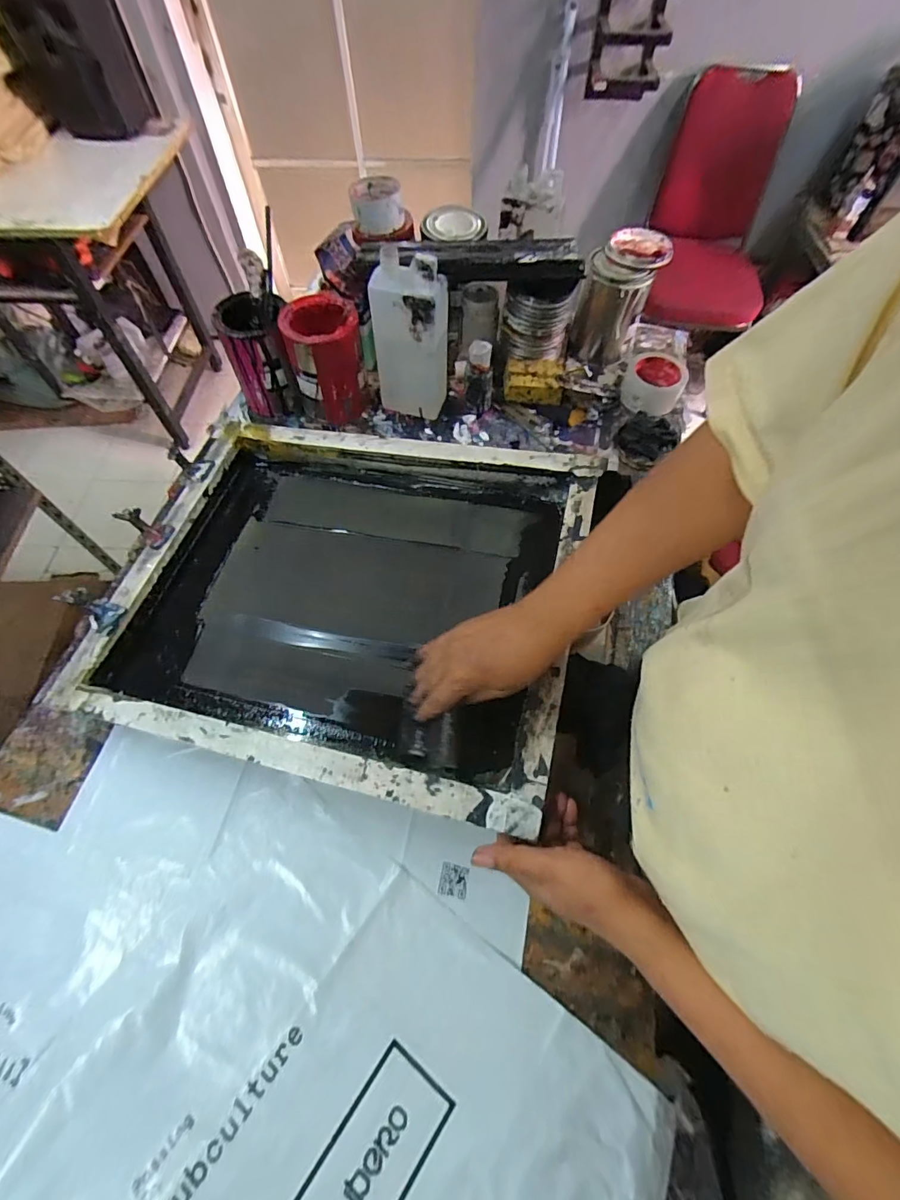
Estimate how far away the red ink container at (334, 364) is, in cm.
71.8
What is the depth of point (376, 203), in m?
0.721
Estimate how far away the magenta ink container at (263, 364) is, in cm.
74.2
